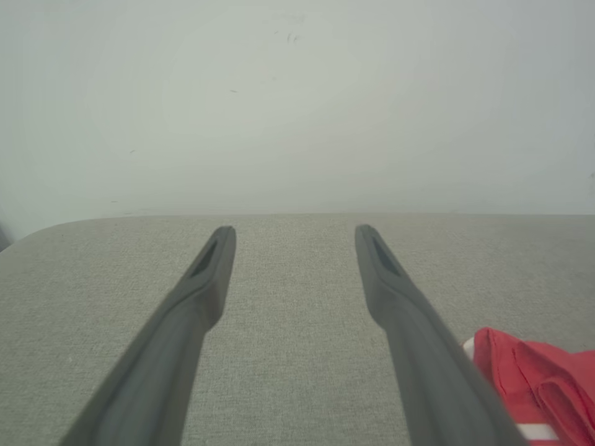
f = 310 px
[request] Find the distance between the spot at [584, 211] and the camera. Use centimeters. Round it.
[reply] 73 centimeters
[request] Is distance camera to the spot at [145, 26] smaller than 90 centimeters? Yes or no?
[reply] yes
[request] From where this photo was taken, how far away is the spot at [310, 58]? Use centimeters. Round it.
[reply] 53 centimeters
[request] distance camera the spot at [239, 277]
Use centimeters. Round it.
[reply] 33 centimeters
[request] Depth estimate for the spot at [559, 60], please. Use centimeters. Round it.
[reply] 55 centimeters
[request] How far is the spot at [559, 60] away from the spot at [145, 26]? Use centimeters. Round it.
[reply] 77 centimeters
